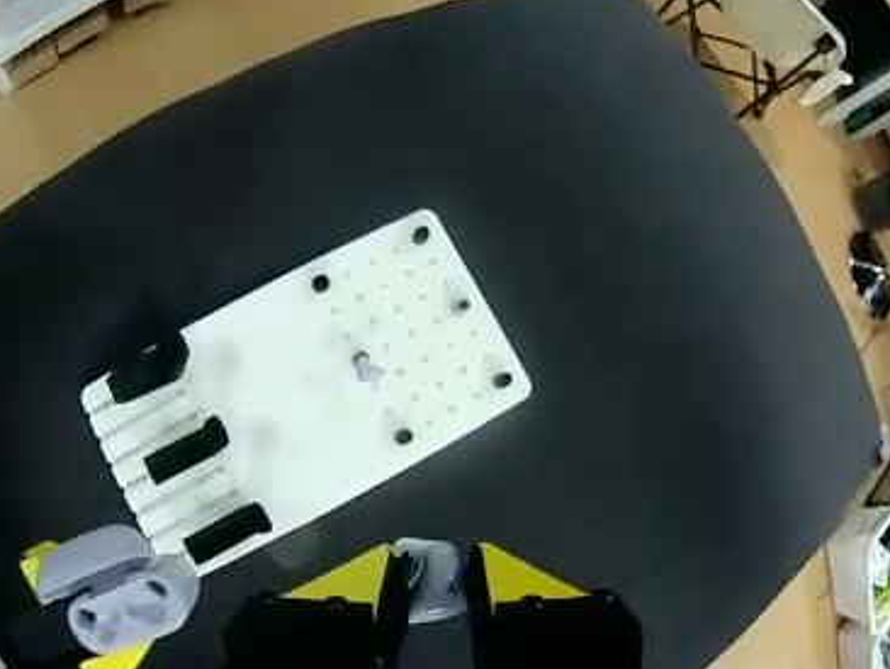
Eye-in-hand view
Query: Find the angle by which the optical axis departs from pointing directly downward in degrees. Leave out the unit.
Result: 15
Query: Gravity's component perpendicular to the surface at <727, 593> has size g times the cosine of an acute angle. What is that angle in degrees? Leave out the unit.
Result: 0
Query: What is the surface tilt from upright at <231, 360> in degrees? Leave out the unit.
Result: 90
